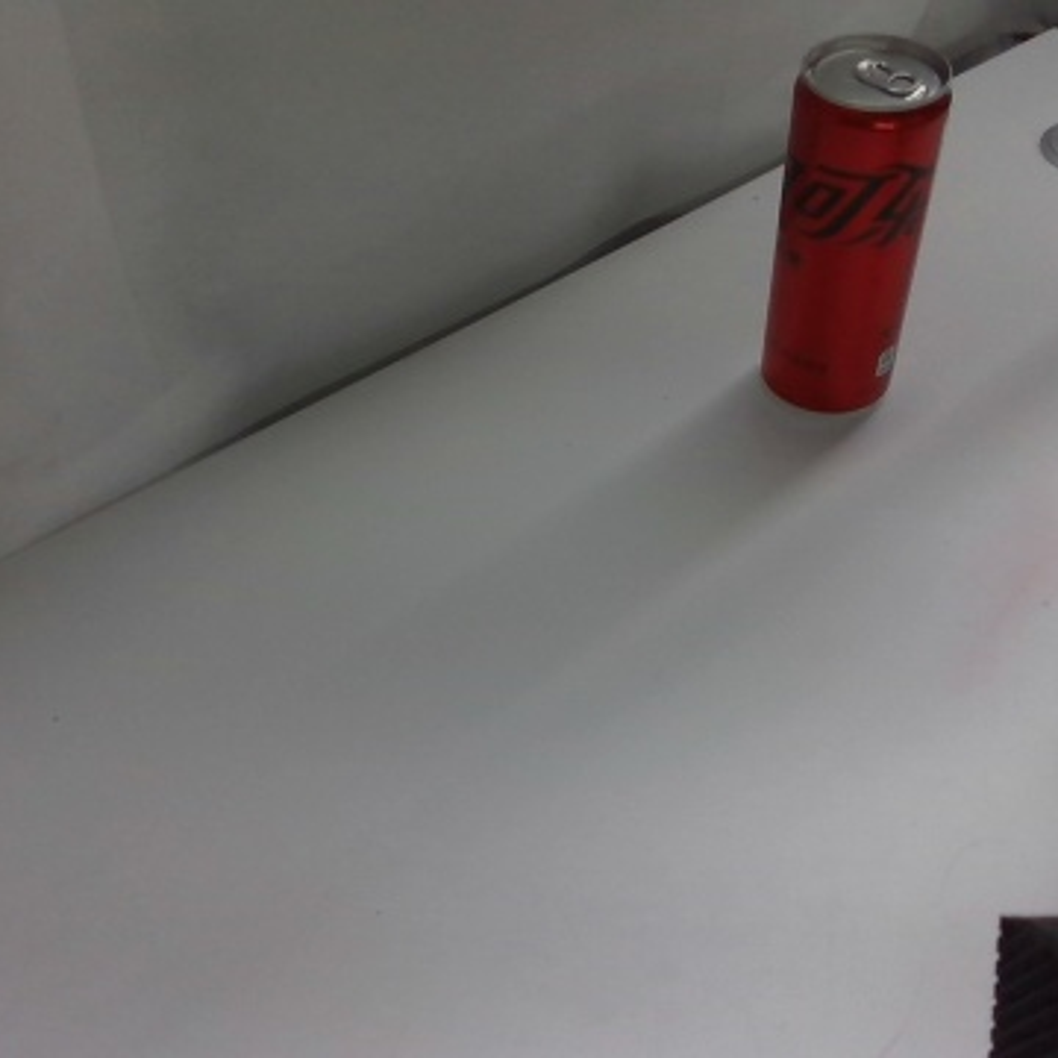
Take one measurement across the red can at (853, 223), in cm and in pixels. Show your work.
Actual size ≈ 5.0 cm
Edges: (784, 209), (919, 237)
Apparent size = √((919 − 784)² + (237 − 209)²) = 138 px
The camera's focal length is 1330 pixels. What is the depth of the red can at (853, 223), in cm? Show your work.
Distance = focal length × actual size / apparent size = 1330 × 5.0 / 138 = 48.2 cm
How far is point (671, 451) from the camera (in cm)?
51.6
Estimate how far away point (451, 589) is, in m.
0.484
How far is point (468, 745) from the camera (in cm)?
44.4
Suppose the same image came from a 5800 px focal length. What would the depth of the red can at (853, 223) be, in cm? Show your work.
Distance = focal length × actual size / apparent size = 5800 × 5.0 / 138 = 210.1 cm
